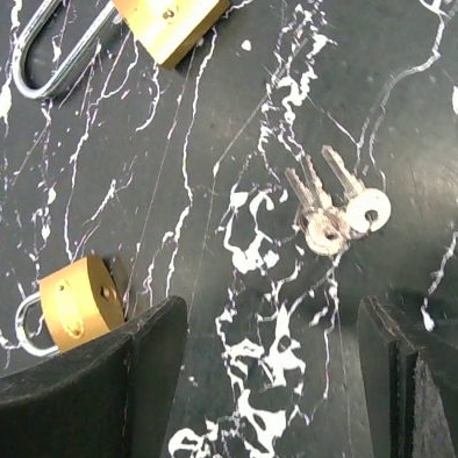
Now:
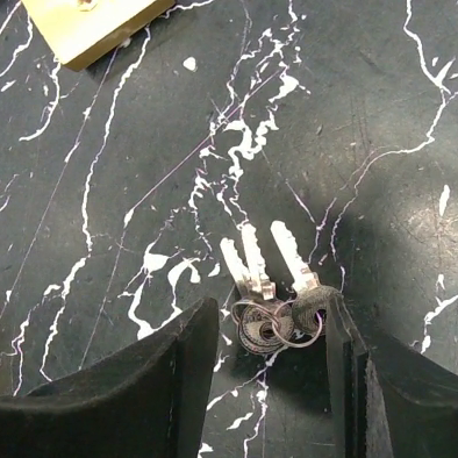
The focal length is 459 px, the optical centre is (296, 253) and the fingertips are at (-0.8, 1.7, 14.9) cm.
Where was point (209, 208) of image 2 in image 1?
[274, 149]
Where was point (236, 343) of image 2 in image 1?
[308, 250]
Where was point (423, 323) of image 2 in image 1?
[457, 205]
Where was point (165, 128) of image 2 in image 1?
[235, 97]
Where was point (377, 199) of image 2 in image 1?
[401, 112]
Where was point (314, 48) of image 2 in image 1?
[335, 9]
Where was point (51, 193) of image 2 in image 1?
[161, 164]
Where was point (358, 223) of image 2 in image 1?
[389, 135]
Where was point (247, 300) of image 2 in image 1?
[311, 213]
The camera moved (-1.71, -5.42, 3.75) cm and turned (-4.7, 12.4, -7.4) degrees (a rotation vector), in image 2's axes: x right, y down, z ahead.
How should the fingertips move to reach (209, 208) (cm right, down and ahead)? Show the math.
Same point in image 1: (274, 149)
Lens distortion: small
Without the rotation = (274, 149) rotated by (4.7, -12.4, 7.4) degrees = (187, 96)
Parallax in y = 96 - 208 = -112 px
Pixels from centre = 96 - 253 = -157 px
Depth = (focal length · move down - pixels from centre · move ahead) / parallax = (459 · (-5.42) - (-157) · 3.75) / (-112) = (-2487.78 - (-588.75)) / (-112) = -1899.03 / (-112) = 17.0 cm
Right of the camera = (x - centre x) · depth / focal length = (209 - 296) · 17.0 / 459 = -3.2 cm
Down from the camera = (y - centre y) · depth / focal length = (208 - 253) · 17.0 / 459 = -1.7 cm
From the fingertips = (right, down, depth) - fingertips = (-3.2, -1.7, 17.0) - (-0.8, 1.7, 14.9) = (-2.4, -3.4, 2.1) cm
Would the fingertips close on that exact spot? no
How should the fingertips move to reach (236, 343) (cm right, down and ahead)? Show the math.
Same point in image 1: (308, 250)
Lens distortion: small
Without the rotation = (308, 250) rotated by (4.7, -12.4, 7.4) degrees = (210, 207)
Parallax in y = 207 - 343 = -136 px
Pixels from centre = 207 - 253 = -46 px
Depth = (focal length · move down - pixels from centre · move ahead) / parallax = (459 · (-5.42) - (-46) · 3.75) / (-136) = (-2487.78 - (-172.5)) / (-136) = -2315.28 / (-136) = 17.0 cm
Right of the camera = (x - centre x) · depth / focal length = (236 - 296) · 17.0 / 459 = -2.2 cm
Down from the camera = (y - centre y) · depth / focal length = (343 - 253) · 17.0 / 459 = 3.3 cm
From the fingertips = (right, down, depth) - fingertips = (-2.2, 3.3, 17.0) - (-0.8, 1.7, 14.9) = (-1.4, 1.6, 2.1) cm
Would the fingertips close on that exact spot? no
